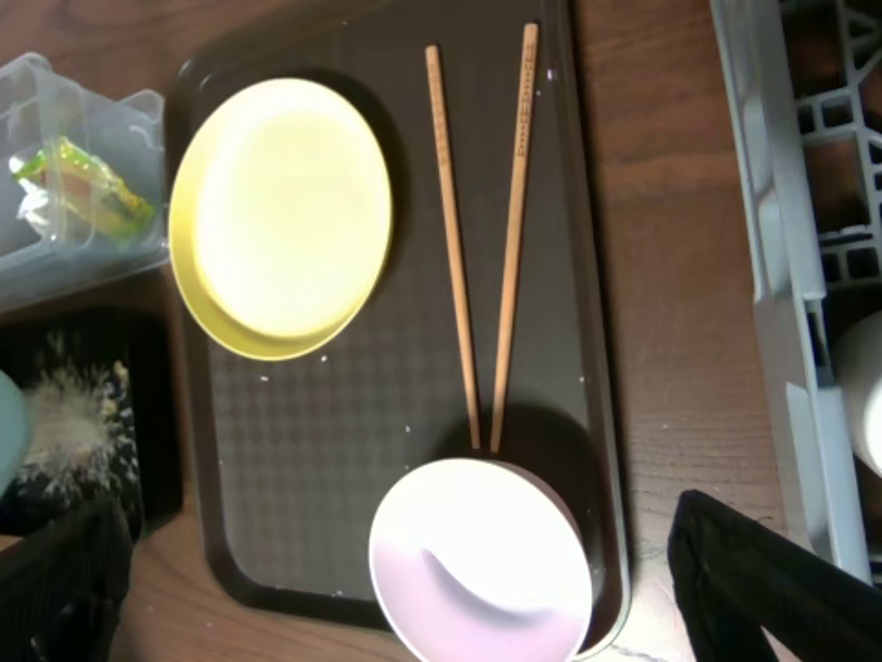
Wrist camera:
the chopstick at (x=432, y=52) left-right offset relative to the gripper = Right by 1.0 inches
forward distance from fingertips along the tool axis to the chopstick at (x=432, y=52) = 12.5 inches
the dark brown tray at (x=316, y=425) offset left or right of the gripper = Left by 2.0 inches
approach-axis distance from the gripper tips to the dark brown tray at (x=316, y=425) = 10.5 inches
